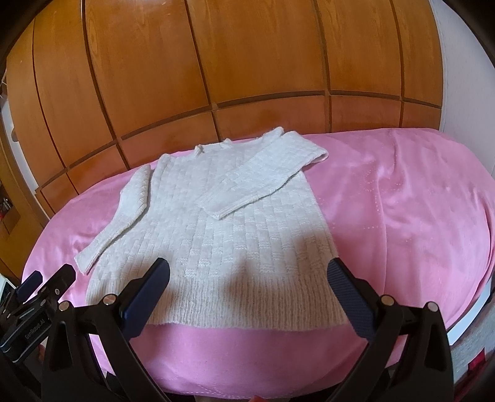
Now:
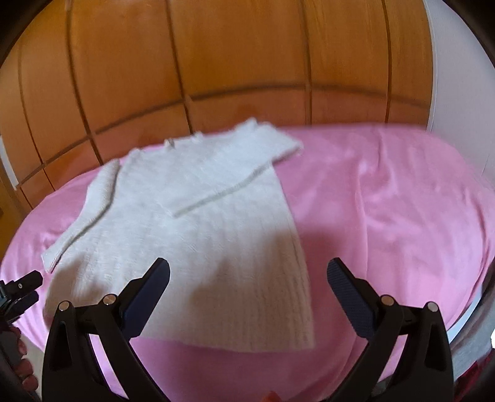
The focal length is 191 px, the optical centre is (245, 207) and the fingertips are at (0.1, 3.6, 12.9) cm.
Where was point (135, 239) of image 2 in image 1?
[182, 240]
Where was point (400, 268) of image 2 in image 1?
[413, 261]
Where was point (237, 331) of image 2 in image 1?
[286, 314]
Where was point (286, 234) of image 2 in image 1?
[321, 233]
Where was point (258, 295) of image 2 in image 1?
[302, 283]
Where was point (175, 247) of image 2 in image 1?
[225, 246]
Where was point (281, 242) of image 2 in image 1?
[317, 239]
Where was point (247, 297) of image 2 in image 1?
[292, 285]
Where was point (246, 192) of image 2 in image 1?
[282, 196]
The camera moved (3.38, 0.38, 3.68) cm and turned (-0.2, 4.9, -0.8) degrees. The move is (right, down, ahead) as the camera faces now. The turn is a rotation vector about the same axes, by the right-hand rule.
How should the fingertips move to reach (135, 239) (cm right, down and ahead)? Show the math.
Same point in image 1: (182, 240)
Lens distortion: too large to triangulate
Depth by eye ≈ 23.4 cm
Right of the camera ≈ -15.6 cm
Down from the camera ≈ 4.6 cm
Offset = (right, down, depth) - fingertips = (-15.6, 4.6, 23.4) - (0.1, 3.6, 12.9) = (-15.7, 1.0, 10.5) cm
Between the fingers? no
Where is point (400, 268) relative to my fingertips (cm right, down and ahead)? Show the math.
Same point in image 1: (413, 261)
Lens distortion: too large to triangulate
Depth by eye ≈ 17.6 cm
Right of the camera ≈ 19.9 cm
Down from the camera ≈ 7.9 cm
Offset = (right, down, depth) - fingertips = (19.9, 7.9, 17.6) - (0.1, 3.6, 12.9) = (19.8, 4.3, 4.7) cm
Between the fingers? no
